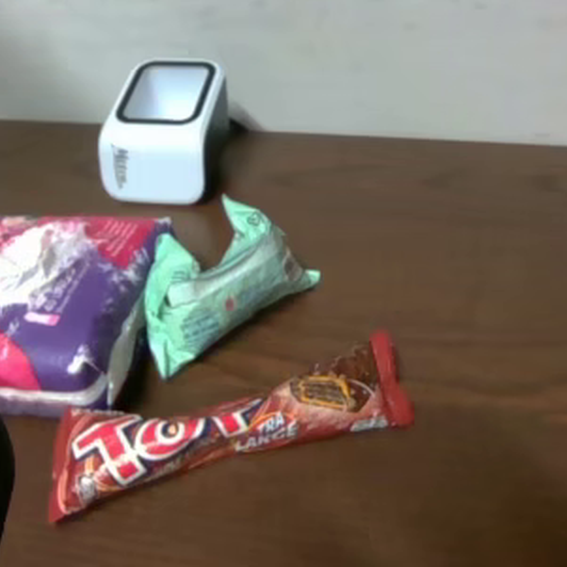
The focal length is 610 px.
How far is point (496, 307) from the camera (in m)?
0.376
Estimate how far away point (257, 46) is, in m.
0.580
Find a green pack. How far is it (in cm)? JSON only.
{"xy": [198, 302], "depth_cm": 32.7}
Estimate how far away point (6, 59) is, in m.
0.638
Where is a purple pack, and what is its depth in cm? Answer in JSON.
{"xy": [10, 330], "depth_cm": 28.8}
